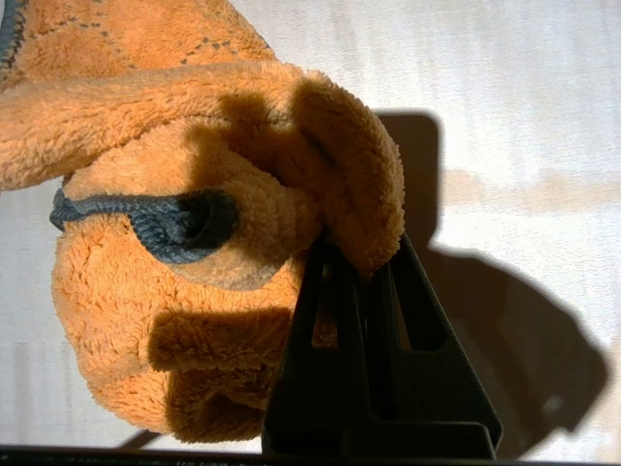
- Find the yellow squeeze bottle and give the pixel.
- I can't answer that: there isn't a yellow squeeze bottle in the photo.
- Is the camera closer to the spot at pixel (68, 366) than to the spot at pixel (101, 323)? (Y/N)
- N
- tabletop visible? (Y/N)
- Y
